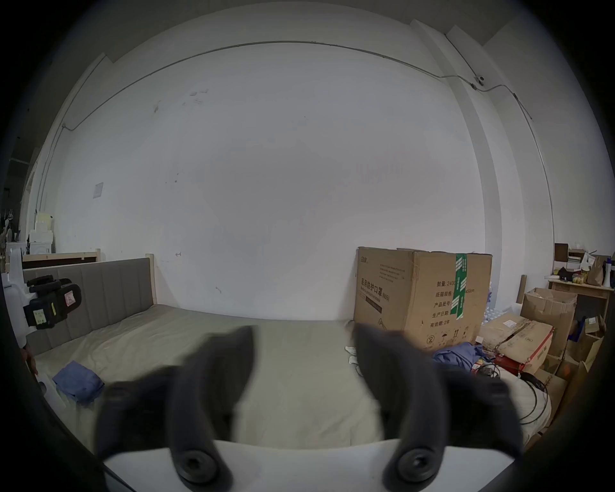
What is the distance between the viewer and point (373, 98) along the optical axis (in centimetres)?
114.9

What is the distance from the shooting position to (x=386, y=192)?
1.166m

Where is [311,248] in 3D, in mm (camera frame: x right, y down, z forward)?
(24, 14, 1151)

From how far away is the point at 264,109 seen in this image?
1117mm

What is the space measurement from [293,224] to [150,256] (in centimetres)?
112.9

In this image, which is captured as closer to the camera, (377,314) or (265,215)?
(377,314)

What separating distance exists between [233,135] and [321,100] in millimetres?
733

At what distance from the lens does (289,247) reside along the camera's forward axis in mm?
1143

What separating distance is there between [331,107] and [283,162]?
2.030 feet

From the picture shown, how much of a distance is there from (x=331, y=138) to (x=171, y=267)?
4.906 ft

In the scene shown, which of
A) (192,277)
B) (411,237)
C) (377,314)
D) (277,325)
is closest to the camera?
(377,314)

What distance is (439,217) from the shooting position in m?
1.186

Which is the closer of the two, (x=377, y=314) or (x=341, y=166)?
(x=377, y=314)

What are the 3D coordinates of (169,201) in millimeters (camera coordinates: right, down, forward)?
(-1043, -338, 1089)

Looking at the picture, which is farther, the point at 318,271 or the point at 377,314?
the point at 318,271

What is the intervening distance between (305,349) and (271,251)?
62.5 centimetres

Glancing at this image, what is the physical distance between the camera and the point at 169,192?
1.087 meters

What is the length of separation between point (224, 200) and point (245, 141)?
17.86 inches

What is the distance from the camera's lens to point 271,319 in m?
1.122

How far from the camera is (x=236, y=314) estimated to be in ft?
3.692

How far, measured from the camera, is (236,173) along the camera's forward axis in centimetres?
111.6

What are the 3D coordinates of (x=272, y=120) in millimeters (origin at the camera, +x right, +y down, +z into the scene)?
(-263, -933, 1122)

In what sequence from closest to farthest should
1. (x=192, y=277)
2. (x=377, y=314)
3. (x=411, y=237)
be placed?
(x=377, y=314)
(x=192, y=277)
(x=411, y=237)
